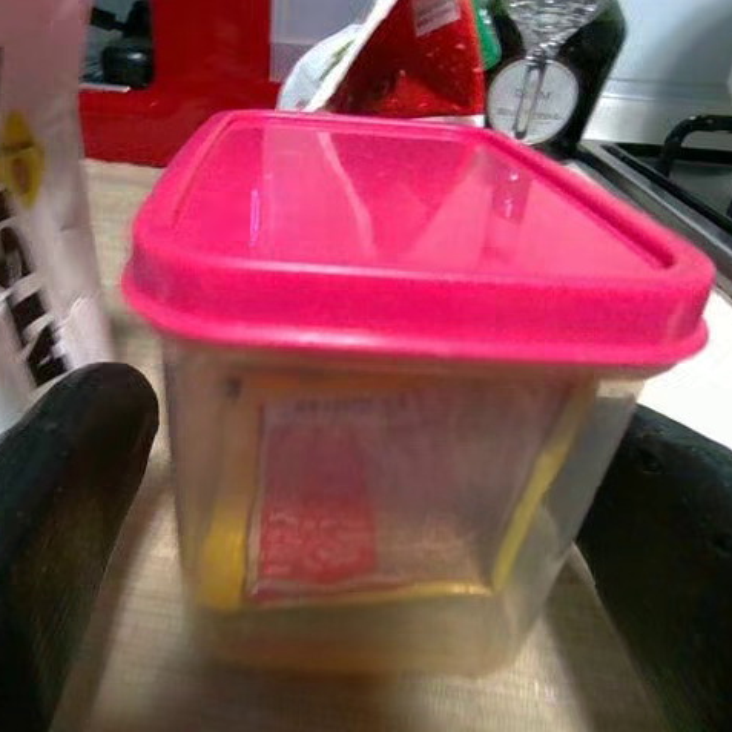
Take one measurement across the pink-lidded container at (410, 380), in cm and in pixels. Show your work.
True span ≈ 9.9 cm
Endpoints: (387, 670), (431, 124)
Span in the image = sqrt((431 - 387)^2 + (670 - 124)^2) = 548 px
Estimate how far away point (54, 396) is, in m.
0.083
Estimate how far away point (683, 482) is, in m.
0.071
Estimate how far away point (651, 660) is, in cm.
7.5
